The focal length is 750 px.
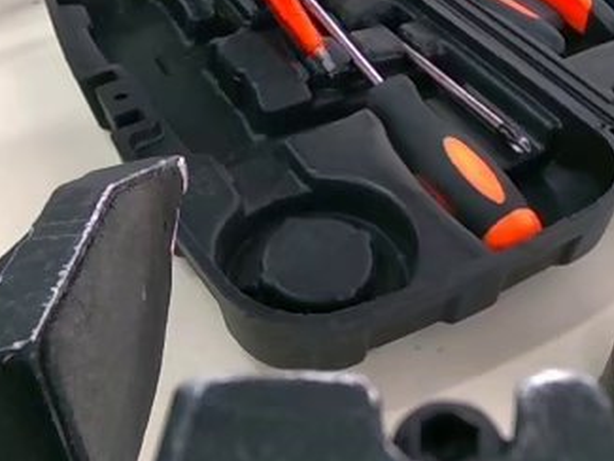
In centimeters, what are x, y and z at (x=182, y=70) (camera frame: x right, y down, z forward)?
(-5.0, -6.5, 30.1)

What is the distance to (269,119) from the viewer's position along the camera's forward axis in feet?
0.887

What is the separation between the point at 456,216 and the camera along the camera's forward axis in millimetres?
225

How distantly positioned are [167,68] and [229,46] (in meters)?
0.029

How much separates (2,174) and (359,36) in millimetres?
142

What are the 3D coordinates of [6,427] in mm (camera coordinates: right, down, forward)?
(-25, 16, 65)

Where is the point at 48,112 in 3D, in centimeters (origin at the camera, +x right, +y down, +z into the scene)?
(-10.2, -4.8, 30.1)

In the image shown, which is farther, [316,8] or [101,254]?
[316,8]

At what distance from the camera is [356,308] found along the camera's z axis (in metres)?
0.191

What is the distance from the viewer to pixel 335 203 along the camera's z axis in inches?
9.20

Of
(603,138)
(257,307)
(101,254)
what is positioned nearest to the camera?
(101,254)

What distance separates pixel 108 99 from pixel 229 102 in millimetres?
48

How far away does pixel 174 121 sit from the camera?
27.8 centimetres

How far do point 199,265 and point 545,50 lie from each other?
0.158 m

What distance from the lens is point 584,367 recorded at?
0.690ft

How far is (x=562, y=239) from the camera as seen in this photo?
0.671ft

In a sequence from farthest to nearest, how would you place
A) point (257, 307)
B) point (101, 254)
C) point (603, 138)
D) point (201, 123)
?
point (201, 123)
point (603, 138)
point (257, 307)
point (101, 254)

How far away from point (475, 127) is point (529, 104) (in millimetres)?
22

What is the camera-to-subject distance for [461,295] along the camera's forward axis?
7.89 inches

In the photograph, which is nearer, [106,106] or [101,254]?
[101,254]

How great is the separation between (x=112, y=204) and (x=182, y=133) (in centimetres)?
19.7

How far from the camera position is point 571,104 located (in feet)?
0.820

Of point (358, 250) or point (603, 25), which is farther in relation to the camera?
point (603, 25)
